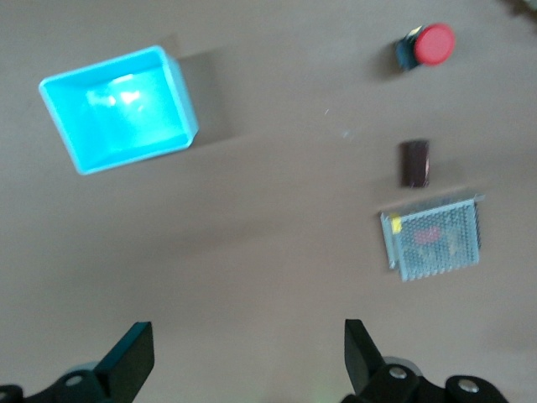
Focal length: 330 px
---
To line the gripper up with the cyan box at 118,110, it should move 194 millimetres to the left and 164 millimetres up.
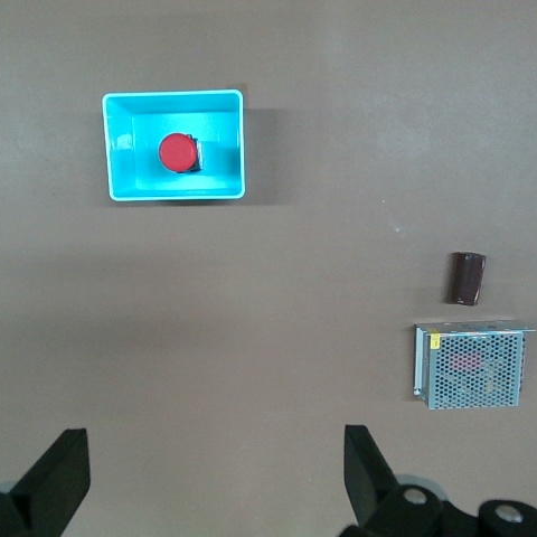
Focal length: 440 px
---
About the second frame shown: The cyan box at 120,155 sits 385 millimetres from the gripper's fingertips.
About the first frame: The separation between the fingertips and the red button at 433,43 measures 332 millimetres.
